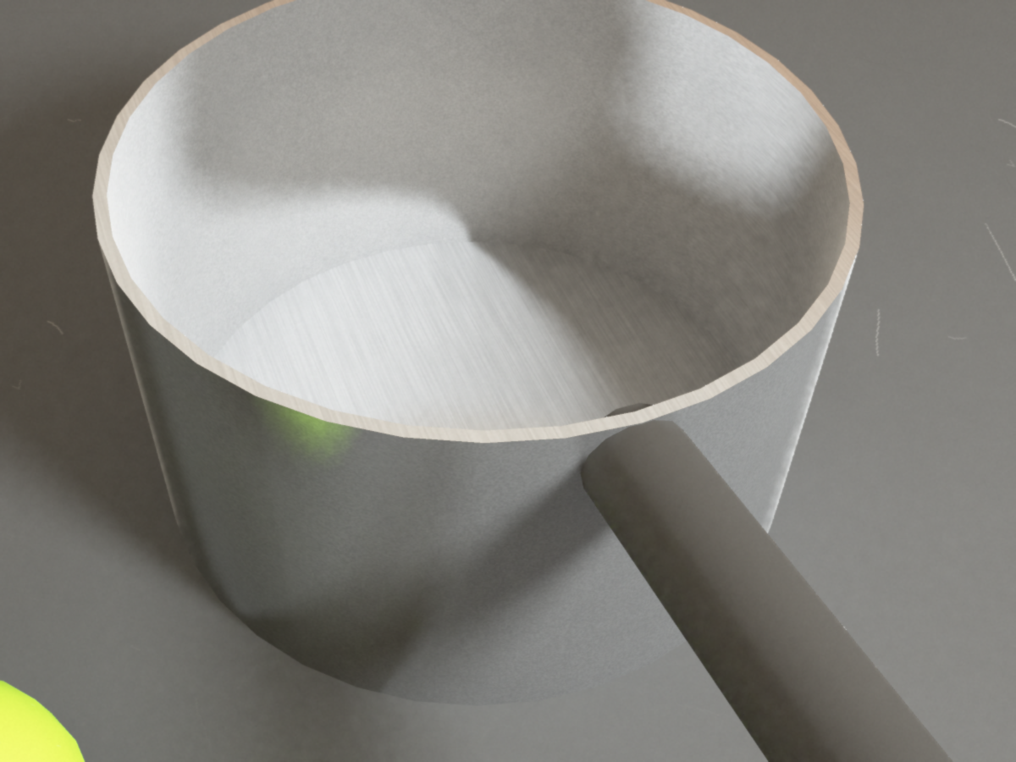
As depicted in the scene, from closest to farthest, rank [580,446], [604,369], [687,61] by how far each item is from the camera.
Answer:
1. [580,446]
2. [687,61]
3. [604,369]

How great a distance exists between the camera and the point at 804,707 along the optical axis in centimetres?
20.0

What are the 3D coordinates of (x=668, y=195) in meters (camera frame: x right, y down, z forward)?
(0.046, -0.053, 0.390)

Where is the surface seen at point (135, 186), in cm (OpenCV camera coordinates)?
(-8.7, -4.6, 32.1)

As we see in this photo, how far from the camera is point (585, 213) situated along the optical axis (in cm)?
41.2

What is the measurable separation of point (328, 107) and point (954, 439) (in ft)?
0.647

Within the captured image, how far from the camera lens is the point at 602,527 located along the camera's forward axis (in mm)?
275

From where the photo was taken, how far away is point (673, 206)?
1.283 feet

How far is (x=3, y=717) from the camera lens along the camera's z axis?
0.830 feet

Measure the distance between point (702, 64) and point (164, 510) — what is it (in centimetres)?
18.2

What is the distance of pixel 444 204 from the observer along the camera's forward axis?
1.368 feet

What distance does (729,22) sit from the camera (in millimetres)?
530

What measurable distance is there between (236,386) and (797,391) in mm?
117

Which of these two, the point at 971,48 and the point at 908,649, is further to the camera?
the point at 971,48

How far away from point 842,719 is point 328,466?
10.9 cm

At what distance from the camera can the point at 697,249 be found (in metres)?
0.392

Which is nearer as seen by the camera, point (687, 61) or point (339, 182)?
point (687, 61)
